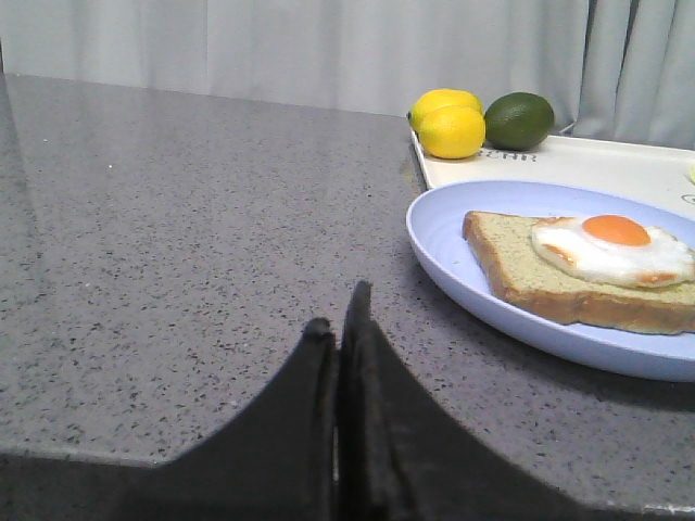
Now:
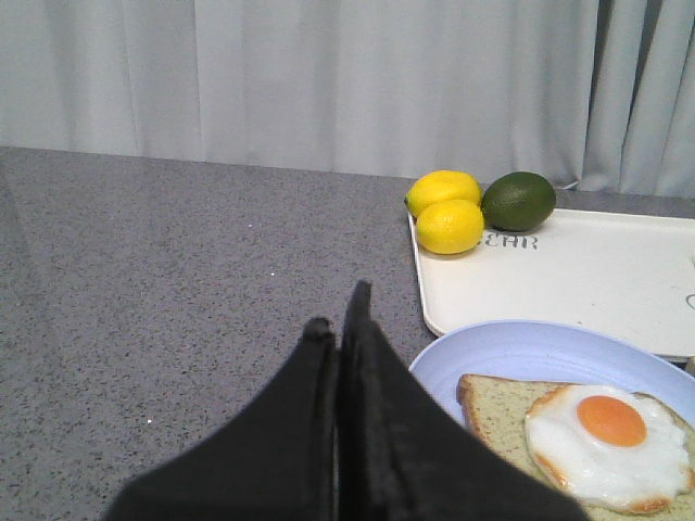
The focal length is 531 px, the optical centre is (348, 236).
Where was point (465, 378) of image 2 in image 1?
[471, 213]
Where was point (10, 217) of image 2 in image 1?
[18, 115]
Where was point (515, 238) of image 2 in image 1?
[514, 154]
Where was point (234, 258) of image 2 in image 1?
[240, 151]
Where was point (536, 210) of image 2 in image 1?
[536, 128]
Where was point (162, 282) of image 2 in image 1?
[170, 160]
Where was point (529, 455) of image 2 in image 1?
[536, 253]
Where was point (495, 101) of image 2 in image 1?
[495, 39]
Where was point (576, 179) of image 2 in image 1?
[572, 121]
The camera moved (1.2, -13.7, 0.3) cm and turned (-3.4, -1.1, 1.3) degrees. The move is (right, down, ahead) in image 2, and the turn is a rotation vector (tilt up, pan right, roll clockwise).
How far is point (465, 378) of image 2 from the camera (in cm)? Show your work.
In image 1: (471, 213)
Lens distortion: small
With the camera's turn undone = (471, 213) rotated by (3.4, 1.1, -1.3) degrees = (481, 178)
Shift in y = 178 - 378 = -200 px
Pixels from centre = 178 - 236 = -58 px
Depth = (focal length * move down - pixels from centre * move ahead) / shift = (531 * (-13.7) - (-58) * 0.3) / (-200) = (-7274.7 - (-17.4)) / (-200) = -7257.3 / (-200) = 36.3 cm
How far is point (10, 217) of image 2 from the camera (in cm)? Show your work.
In image 1: (18, 115)
Lens distortion: small
With the camera's turn undone = (18, 115) rotated by (3.4, 1.1, -1.3) degrees = (24, 90)
Shift in y = 90 - 217 = -127 px
Pixels from centre = 90 - 236 = -146 px
Depth = (focal length * move down - pixels from centre * move ahead) / shift = (531 * (-13.7) - (-146) * 0.3) / (-127) = (-7274.7 - (-43.8)) / (-127) = -7230.9 / (-127) = 56.9 cm
